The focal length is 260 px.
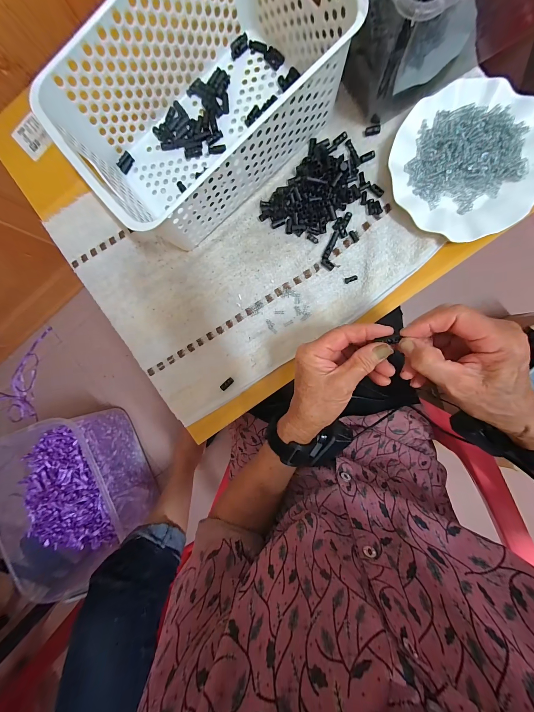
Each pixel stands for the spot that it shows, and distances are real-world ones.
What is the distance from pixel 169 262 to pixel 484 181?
0.430 m

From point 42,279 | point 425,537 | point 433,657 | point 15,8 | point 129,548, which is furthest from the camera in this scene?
point 42,279

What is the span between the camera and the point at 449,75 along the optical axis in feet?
1.091

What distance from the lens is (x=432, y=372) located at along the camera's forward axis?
0.222 m

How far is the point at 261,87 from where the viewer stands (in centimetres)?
35.5

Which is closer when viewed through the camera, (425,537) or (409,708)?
(409,708)

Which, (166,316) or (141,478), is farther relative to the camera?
(141,478)

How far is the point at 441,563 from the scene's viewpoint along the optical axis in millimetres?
235

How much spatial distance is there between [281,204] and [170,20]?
0.752 feet

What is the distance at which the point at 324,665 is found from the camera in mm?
175

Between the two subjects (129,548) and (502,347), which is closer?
(502,347)

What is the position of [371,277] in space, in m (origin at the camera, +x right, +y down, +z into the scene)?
(0.141, -0.106, 0.353)

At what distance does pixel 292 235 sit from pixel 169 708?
458 mm

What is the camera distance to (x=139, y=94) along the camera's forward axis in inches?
13.18

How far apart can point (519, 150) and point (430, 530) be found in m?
0.452

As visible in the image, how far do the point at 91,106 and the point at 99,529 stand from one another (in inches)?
38.76

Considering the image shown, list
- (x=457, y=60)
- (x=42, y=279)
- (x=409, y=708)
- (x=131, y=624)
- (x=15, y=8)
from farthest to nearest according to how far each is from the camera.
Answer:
1. (x=42, y=279)
2. (x=131, y=624)
3. (x=15, y=8)
4. (x=457, y=60)
5. (x=409, y=708)

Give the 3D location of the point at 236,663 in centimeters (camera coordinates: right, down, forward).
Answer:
(-2.2, 22.0, 18.6)

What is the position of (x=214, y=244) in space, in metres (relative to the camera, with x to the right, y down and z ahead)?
(-0.074, -0.160, 0.372)

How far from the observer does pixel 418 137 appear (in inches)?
13.09

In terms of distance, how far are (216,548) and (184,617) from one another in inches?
2.60

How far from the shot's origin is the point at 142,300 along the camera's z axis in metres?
0.389

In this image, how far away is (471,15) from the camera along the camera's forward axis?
12.10 inches
